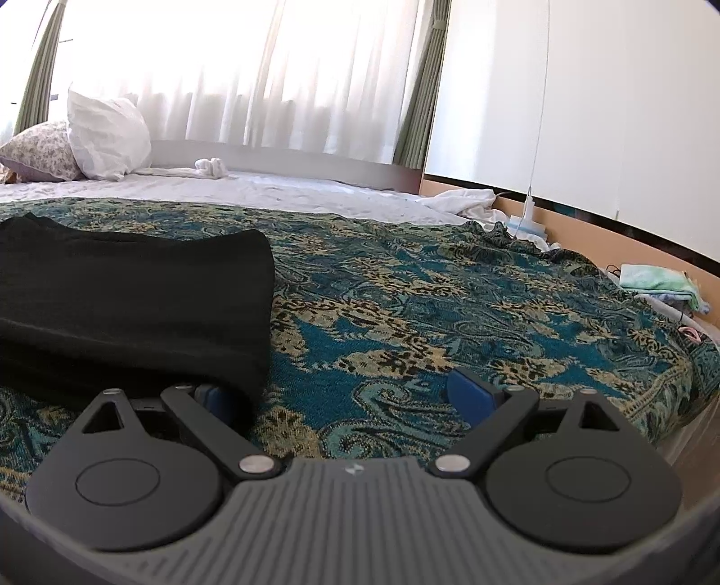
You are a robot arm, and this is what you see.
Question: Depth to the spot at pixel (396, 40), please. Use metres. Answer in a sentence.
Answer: The spot at pixel (396, 40) sits 1.554 m from the camera.

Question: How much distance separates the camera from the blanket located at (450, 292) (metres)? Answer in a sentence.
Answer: From where the picture was taken, the blanket located at (450, 292) is about 0.337 m away.

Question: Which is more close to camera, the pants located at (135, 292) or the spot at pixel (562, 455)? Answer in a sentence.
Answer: Looking at the pants located at (135, 292) and the spot at pixel (562, 455), the camera sits closer to the spot at pixel (562, 455).

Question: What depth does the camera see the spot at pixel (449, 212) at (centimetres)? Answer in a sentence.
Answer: Seen from the camera, the spot at pixel (449, 212) lies at a depth of 104.5 cm.

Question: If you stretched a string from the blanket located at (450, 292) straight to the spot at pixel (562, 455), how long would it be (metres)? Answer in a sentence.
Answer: distance from the blanket located at (450, 292) to the spot at pixel (562, 455) is roughly 0.292 m

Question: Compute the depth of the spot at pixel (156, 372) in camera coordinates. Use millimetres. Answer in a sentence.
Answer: Relative to the camera, the spot at pixel (156, 372) sits at a depth of 109 mm.

